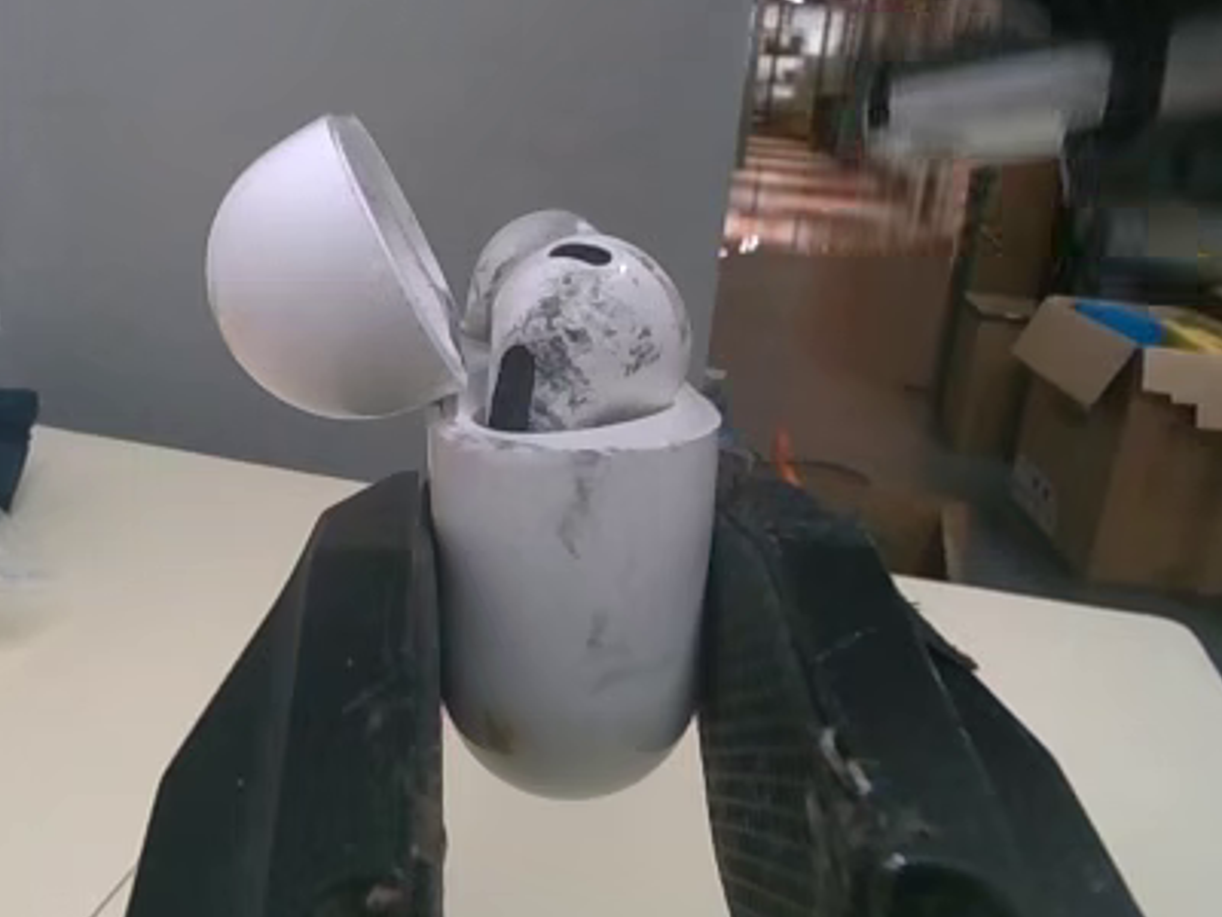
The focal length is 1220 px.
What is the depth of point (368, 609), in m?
0.075
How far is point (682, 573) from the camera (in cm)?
8.1
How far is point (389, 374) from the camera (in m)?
0.084
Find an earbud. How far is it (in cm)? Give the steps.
Pixel: (591, 313)
Edges: (490, 331), (688, 331)
Size in pixels = 688 - 490 = 198 px
True size: about 1.3 cm
Depth = focal length * true size / size in pixels = 1220 * 1.3 / 198 = 8.0 cm
